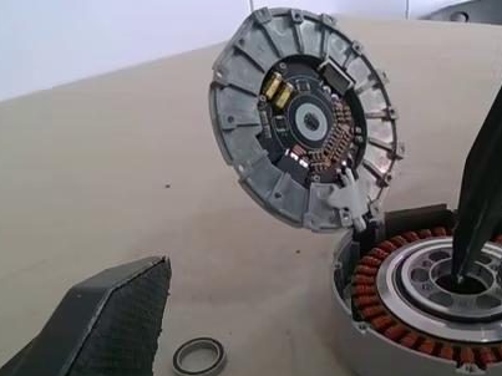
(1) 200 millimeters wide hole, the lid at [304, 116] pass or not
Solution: Yes.
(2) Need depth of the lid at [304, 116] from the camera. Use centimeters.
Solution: Close to 17.4 centimeters.
